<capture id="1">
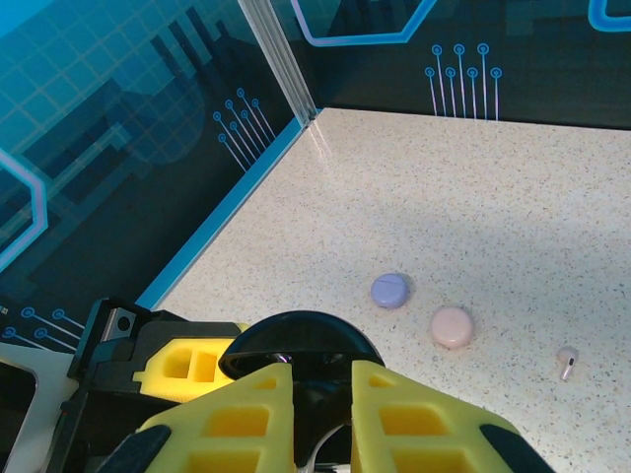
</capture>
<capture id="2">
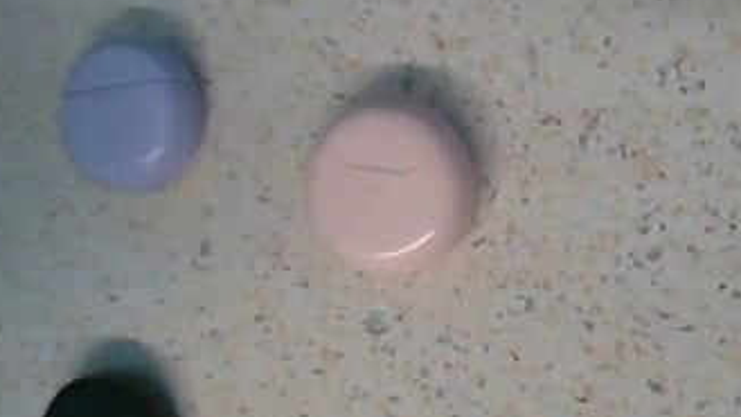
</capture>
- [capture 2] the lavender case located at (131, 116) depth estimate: 27.1 centimeters
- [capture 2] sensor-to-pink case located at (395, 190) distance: 23.9 centimeters
